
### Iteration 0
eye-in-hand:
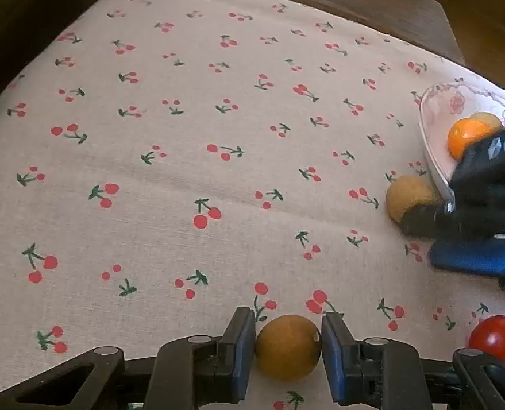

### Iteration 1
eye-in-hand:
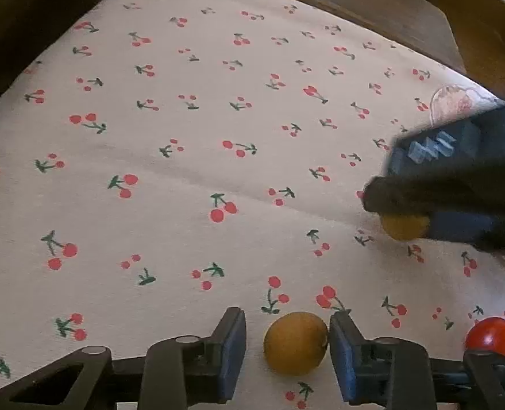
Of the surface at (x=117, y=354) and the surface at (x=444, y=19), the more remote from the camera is the surface at (x=444, y=19).
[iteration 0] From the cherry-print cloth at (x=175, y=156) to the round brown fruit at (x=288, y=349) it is 11.3cm.
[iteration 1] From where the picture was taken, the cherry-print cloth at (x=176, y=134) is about 21.8cm away.
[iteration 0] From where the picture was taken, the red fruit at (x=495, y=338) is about 17.9cm away.
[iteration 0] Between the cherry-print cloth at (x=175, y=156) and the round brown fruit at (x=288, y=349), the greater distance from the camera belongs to the cherry-print cloth.
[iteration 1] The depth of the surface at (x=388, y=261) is 22.2cm.
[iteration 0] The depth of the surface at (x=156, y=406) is 7.3cm.
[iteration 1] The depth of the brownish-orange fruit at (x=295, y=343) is 14.3cm.
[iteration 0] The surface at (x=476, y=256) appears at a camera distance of 18.2cm.
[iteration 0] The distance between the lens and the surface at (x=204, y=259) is 18.3cm.
